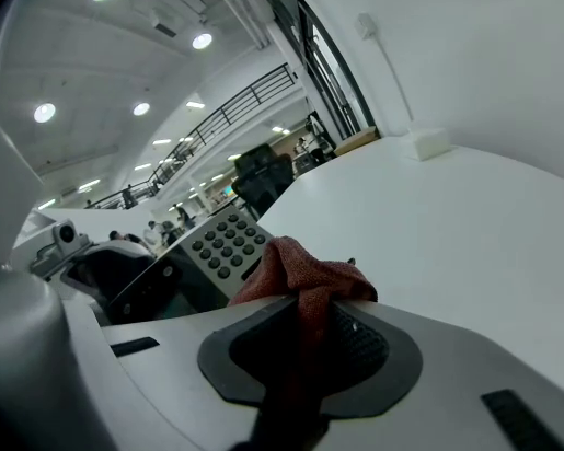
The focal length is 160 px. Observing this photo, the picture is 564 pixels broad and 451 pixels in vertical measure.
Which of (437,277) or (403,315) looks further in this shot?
(437,277)

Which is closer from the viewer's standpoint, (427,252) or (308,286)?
(308,286)

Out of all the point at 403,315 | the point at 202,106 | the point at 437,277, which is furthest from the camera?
the point at 202,106

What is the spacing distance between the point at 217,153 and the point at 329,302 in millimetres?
6296

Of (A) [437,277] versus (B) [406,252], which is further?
(B) [406,252]

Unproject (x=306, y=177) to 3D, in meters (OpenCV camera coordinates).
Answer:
(0.120, -0.245, 0.818)

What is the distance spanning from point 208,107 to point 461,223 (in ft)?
21.905

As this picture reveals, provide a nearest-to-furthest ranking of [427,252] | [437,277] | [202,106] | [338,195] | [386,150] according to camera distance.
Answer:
[437,277] < [427,252] < [338,195] < [386,150] < [202,106]

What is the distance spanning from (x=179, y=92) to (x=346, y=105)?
5.320m

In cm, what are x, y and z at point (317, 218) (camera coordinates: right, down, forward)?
(7.1, -1.4, 33.0)

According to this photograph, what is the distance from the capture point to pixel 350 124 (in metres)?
2.299

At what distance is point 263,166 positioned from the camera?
1196 millimetres

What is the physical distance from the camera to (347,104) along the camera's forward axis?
2.040 metres

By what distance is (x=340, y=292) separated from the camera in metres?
0.091

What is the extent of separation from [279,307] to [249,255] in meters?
0.059

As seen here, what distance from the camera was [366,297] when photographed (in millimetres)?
92

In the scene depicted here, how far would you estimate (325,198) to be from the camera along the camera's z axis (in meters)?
0.401

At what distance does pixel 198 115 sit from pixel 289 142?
3.333 meters

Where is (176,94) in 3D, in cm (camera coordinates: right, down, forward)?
(-355.2, -401.7, 407.1)

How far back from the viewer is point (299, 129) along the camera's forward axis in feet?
16.240

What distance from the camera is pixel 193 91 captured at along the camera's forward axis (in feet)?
13.802

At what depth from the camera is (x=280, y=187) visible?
1443 mm

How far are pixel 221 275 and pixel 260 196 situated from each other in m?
1.330
